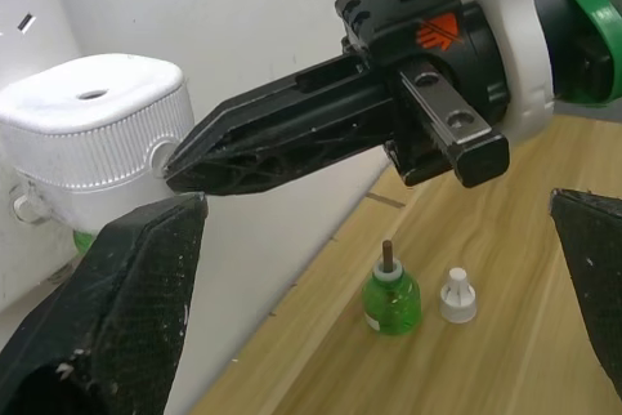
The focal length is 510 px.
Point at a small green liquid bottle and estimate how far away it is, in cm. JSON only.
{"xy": [390, 300], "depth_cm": 38.5}
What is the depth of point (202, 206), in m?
0.100
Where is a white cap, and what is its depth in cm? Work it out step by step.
Position in the image: (457, 295)
Opposite edges: (457, 267), (457, 322)
Apparent size = 322 - 267 = 55 px
Real size: about 4.4 cm
Depth = focal length * real size / apparent size = 510 * 4.4 / 55 = 40.8 cm
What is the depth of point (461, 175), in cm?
12.2
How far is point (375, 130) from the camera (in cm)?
15.4
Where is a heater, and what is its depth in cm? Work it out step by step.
Position in the image: (88, 135)
Opposite edges: (19, 172), (191, 106)
Apparent size = sqrt((191 - 19)^2 + (172 - 106)^2) = 184 px
Real size: about 6.0 cm
Depth = focal length * real size / apparent size = 510 * 6.0 / 184 = 16.6 cm
